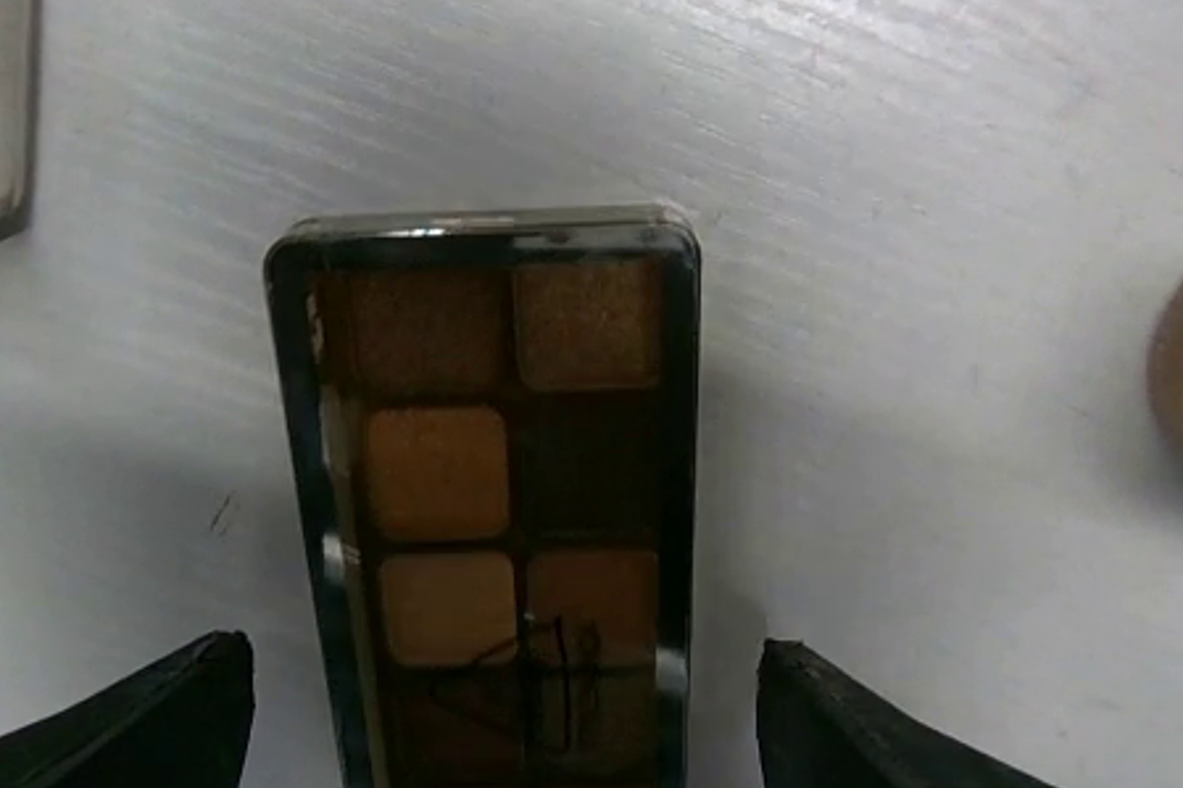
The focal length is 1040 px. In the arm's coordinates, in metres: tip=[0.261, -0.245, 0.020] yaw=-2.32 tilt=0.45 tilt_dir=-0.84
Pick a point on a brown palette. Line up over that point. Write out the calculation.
Brown palette: at (491, 615)
Spot straight below the gripper: (498, 647)
Gap right in the picture ≈ -0.001 m
Gap up in the picture ≈ 0.006 m
Picture right, in the arm's axes = (cos(yaw), sin(yaw)) = (cos(-2.32), sin(-2.32)) = (-0.681, -0.732)
Picture up, in the arm's axes = (-sin(yaw), cos(yaw)) = (0.732, -0.681)
Move = gap right · picture right + gap up · picture up = -0.001 · (-0.681, -0.732) + 0.006 · (0.732, -0.681) = (0.005, -0.003) m
New position = tip + move = (0.261, -0.245) + (0.005, -0.003) = (0.266, -0.248) m
Distance to move = √(0.005² + (-0.003)²) = 0.006 m
Lined up before moving (within 0.02 m)? 0.006 < 0.02, so yes
